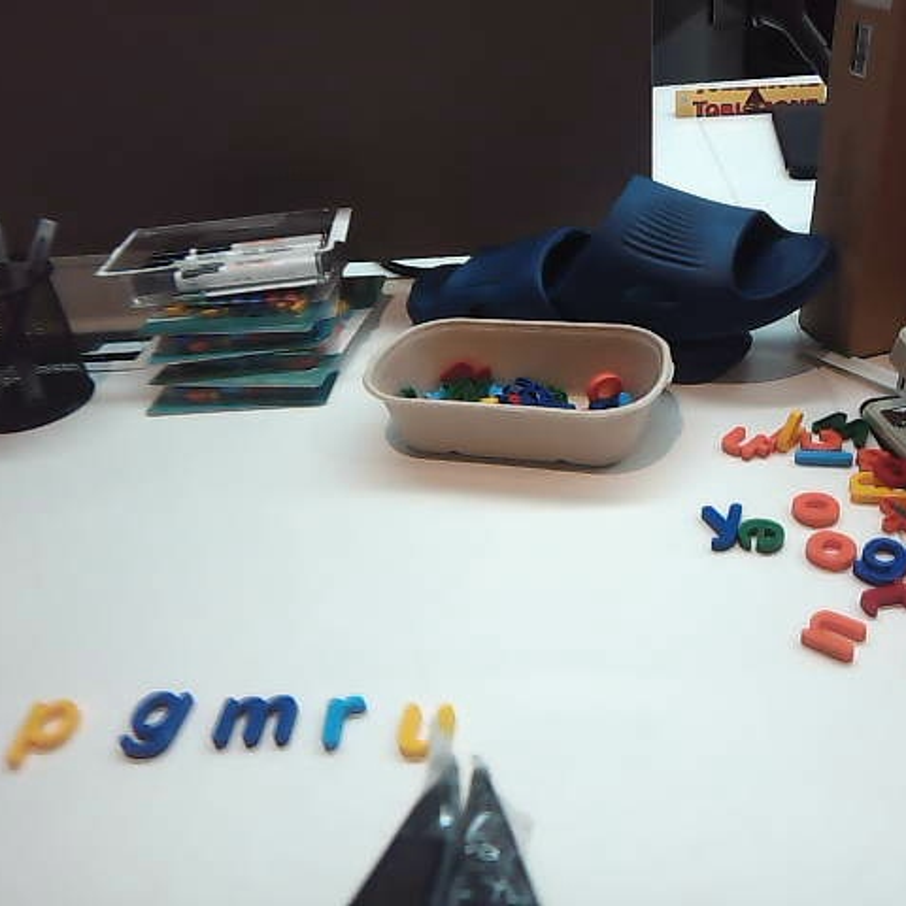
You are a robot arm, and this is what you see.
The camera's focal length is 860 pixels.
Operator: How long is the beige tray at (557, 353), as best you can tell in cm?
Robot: 18.1
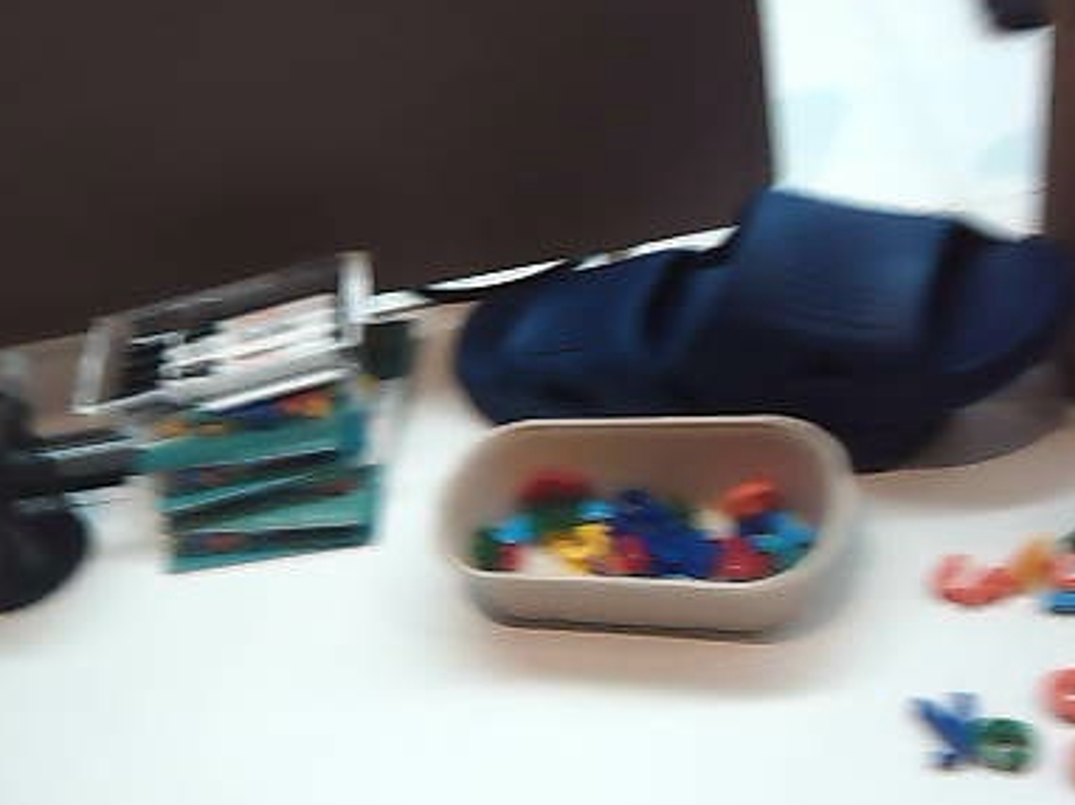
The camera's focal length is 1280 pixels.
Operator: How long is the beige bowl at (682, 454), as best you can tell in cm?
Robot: 18.9
